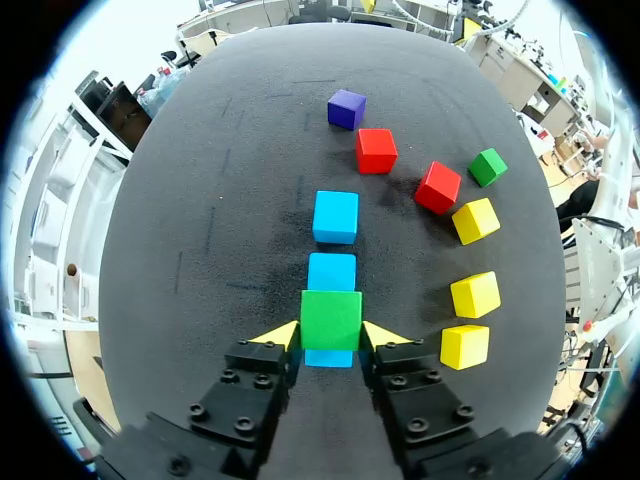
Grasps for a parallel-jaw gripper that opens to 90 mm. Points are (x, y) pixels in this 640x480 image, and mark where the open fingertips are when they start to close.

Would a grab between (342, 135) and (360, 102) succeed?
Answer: Yes

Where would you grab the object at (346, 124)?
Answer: [[324, 108], [369, 123]]

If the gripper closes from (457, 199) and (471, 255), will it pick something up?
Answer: Yes

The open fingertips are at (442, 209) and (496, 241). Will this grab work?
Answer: No

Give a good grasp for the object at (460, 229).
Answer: [[458, 195], [481, 254]]

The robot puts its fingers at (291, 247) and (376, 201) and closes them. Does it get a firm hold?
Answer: Yes

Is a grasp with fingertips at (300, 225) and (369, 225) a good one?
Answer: Yes

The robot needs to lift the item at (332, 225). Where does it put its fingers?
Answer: [[302, 221], [367, 225]]

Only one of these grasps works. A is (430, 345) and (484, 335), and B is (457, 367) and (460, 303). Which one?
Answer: A

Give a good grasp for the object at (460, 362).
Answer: [[420, 355], [489, 336]]

